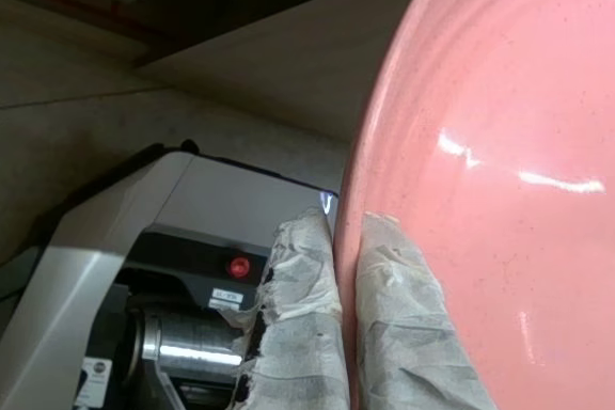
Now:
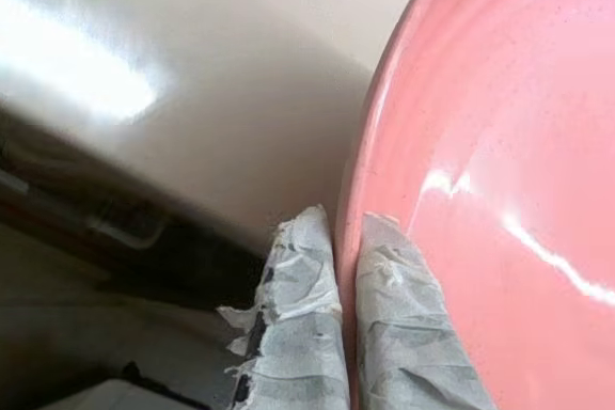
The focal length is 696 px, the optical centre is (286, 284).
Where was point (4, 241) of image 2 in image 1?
[23, 30]
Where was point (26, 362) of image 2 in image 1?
[75, 163]
